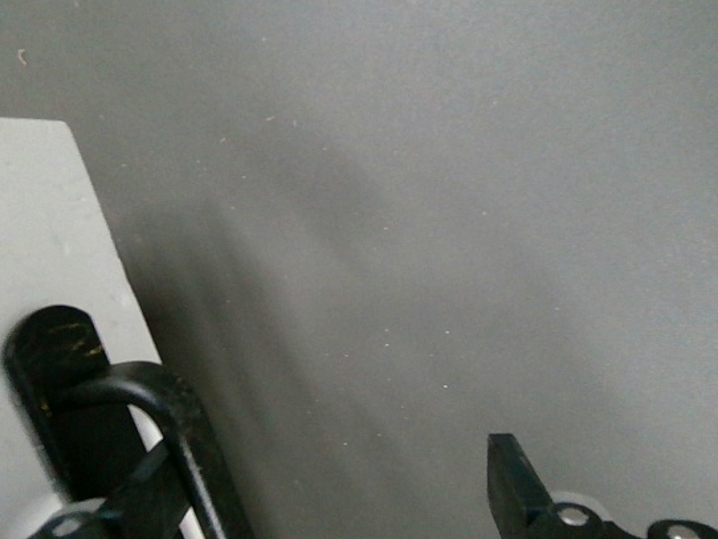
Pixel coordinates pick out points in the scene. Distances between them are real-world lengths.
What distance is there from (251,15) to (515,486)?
0.804 ft

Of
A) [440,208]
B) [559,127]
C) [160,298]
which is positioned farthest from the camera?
[160,298]

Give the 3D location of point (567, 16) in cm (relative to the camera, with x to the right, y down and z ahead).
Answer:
(9.4, -11.4, 22.8)

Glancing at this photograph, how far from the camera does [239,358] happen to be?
12.20 inches

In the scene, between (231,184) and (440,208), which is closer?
(440,208)

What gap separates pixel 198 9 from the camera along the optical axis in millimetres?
265

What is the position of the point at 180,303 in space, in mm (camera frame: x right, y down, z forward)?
(-107, 21, 310)

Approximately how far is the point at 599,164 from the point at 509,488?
17.3cm

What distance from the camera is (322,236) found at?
27.9 centimetres

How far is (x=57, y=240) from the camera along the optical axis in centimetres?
16.6

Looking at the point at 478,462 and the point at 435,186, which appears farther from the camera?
the point at 478,462

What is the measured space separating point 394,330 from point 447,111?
11.8 centimetres

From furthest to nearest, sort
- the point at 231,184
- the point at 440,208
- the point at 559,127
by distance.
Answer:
the point at 231,184 → the point at 440,208 → the point at 559,127

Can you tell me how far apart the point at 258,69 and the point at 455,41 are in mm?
100

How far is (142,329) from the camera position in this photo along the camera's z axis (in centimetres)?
18.5

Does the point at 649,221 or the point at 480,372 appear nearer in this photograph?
the point at 649,221

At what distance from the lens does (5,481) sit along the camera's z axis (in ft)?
0.445

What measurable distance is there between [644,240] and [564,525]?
184 millimetres

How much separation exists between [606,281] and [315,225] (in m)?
0.152

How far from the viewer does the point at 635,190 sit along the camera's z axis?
0.239 meters

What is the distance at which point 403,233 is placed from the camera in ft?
0.882

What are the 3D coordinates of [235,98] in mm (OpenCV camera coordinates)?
(-65, -90, 272)

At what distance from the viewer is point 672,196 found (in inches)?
9.28
